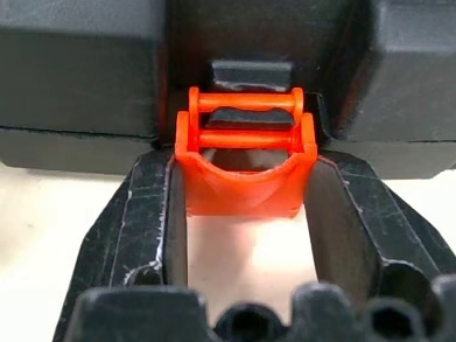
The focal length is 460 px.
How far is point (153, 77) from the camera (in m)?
0.078
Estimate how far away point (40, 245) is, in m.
0.116
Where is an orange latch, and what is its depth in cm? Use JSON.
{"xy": [271, 193], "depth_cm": 10.0}
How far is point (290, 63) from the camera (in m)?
0.089
